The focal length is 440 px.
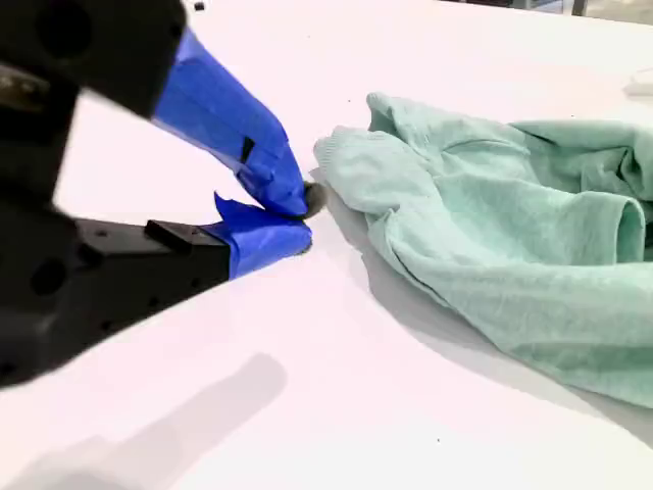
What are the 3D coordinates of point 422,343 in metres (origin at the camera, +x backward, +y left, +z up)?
(-0.148, -0.025, -0.040)

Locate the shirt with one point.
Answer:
(510, 235)

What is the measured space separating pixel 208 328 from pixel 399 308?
0.070 metres

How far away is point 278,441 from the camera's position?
0.402ft

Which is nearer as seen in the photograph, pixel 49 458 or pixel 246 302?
pixel 49 458

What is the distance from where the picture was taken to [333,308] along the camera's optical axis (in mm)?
164

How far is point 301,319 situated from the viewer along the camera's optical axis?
160mm

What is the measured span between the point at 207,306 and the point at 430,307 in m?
0.084

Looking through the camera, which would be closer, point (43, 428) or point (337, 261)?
point (43, 428)

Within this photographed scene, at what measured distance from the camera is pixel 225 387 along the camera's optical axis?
0.138 metres

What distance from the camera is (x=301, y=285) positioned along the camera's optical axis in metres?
0.176

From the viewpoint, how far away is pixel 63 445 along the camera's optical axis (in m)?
0.126

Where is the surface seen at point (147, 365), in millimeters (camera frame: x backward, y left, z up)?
(-147, 67, -47)

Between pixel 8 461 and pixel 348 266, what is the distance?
12.3cm

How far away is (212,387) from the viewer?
139 mm

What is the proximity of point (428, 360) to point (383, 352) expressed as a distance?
0.048ft

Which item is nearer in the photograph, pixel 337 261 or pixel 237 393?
pixel 237 393

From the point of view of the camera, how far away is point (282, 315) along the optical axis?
0.533ft
